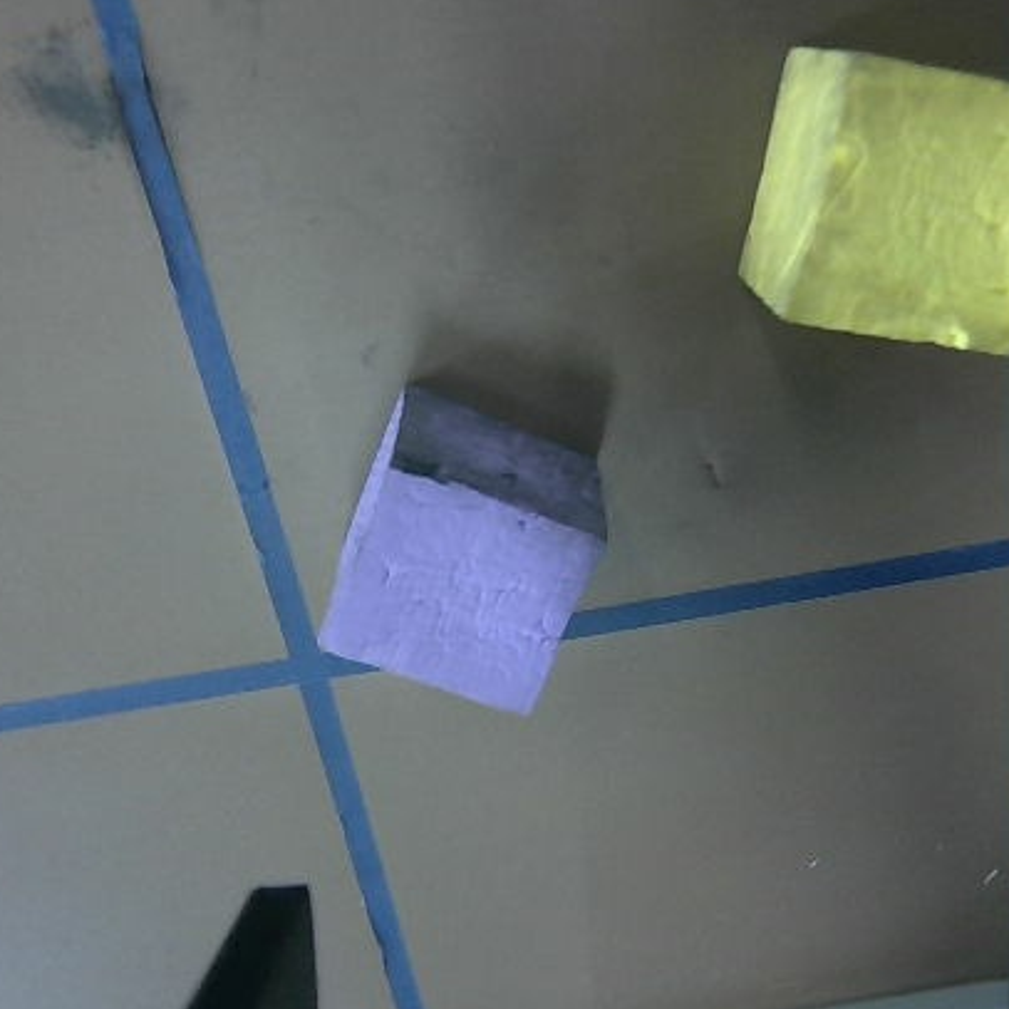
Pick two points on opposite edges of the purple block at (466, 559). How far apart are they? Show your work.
True span ≈ 7.7 cm
Edges: (418, 679), (519, 429)
Apparent span = √((519 - 418)² + (679 - 429)²) = 270 px
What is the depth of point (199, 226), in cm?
31.4
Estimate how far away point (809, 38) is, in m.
0.303
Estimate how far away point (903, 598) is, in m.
0.372
